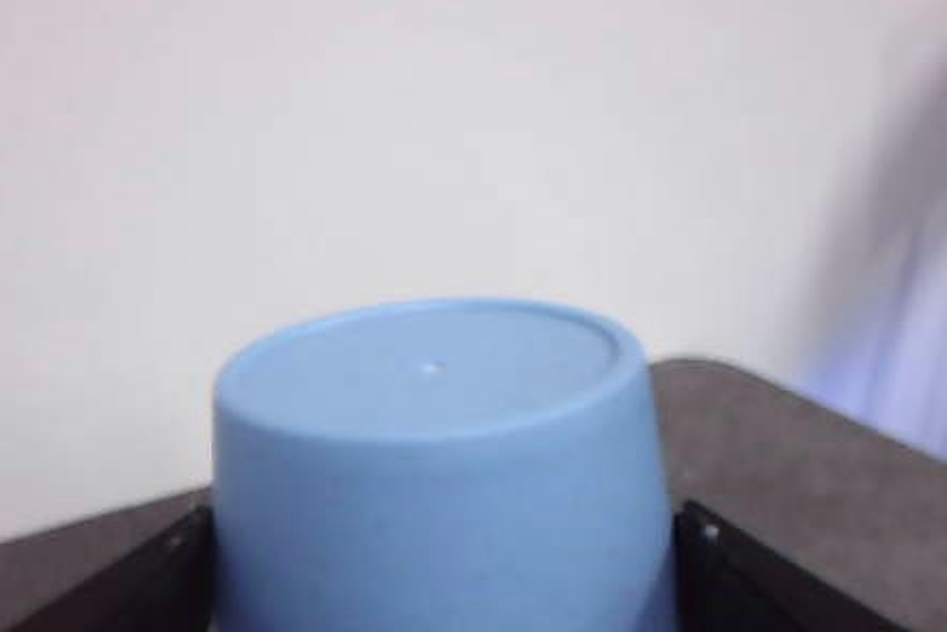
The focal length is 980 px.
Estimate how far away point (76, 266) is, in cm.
60.7
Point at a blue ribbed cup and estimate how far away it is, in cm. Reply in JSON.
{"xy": [443, 576], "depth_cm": 10.5}
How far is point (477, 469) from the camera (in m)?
0.104
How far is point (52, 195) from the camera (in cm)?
58.5
